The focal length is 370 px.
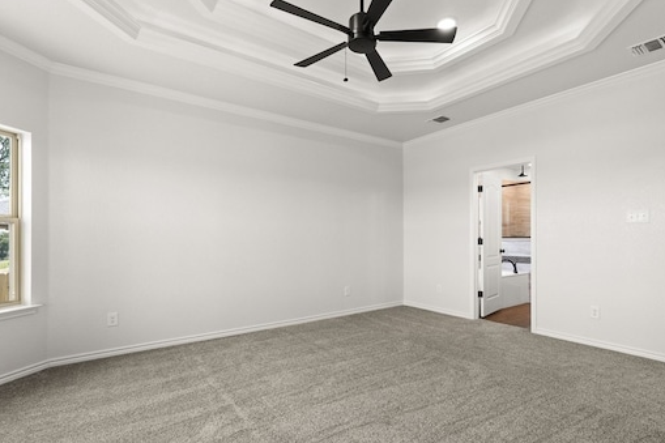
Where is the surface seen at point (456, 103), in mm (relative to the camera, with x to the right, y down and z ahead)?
(1480, -1390, 4291)

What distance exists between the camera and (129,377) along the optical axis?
319cm

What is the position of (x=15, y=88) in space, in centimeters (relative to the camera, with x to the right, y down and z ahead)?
(-257, -108, 324)

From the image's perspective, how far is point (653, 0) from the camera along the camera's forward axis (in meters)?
2.36

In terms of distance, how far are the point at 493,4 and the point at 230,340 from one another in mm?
4111

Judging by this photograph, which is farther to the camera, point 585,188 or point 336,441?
point 585,188

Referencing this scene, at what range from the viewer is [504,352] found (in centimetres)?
353

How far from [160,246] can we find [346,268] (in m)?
2.47

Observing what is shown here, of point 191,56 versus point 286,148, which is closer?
point 191,56

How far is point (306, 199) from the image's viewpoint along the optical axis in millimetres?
5031

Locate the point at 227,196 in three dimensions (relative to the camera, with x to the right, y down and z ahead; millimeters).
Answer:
(-1209, -285, 4430)

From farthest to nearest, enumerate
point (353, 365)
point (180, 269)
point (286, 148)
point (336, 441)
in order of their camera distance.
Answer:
point (286, 148)
point (180, 269)
point (353, 365)
point (336, 441)

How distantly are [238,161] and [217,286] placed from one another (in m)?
1.50

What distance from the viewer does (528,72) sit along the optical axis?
11.2ft

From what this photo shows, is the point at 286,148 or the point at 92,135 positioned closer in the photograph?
the point at 92,135

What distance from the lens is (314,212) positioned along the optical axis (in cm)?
509

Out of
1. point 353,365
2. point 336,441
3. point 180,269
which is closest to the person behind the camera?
point 336,441

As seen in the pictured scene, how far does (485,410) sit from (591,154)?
9.62 feet

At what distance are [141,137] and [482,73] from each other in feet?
11.8

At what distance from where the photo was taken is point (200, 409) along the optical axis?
101 inches

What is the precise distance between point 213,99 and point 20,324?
2768mm

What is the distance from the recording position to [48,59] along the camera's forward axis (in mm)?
3463

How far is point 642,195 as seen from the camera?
330 centimetres
